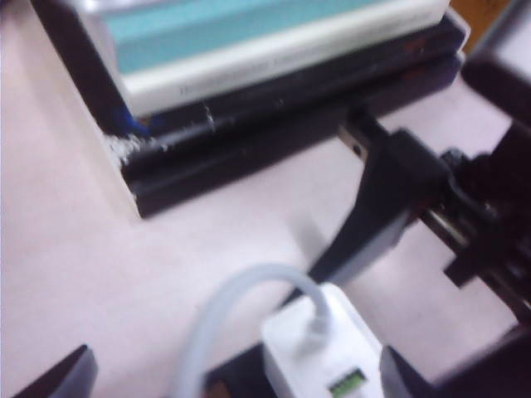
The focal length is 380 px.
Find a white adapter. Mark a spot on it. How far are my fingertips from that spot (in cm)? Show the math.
Where the fingertips would meet: pixel (235, 350), depth ≈ 9.5 cm
White adapter: pixel (309, 364), depth ≈ 12.2 cm
Forward = object depth - fingertip depth = 12.2 - 9.5 = 2.7 cm
Right of the fingertips ≈ 2.1 cm
Down from the fingertips ≈ 1.5 cm
Straight-line distance = √(forward² + right² + down²) = √(2.7² + 2.1² + 1.5²) = 3.7 cm
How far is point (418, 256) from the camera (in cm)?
26.3
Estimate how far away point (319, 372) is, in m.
0.120
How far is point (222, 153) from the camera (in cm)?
23.5
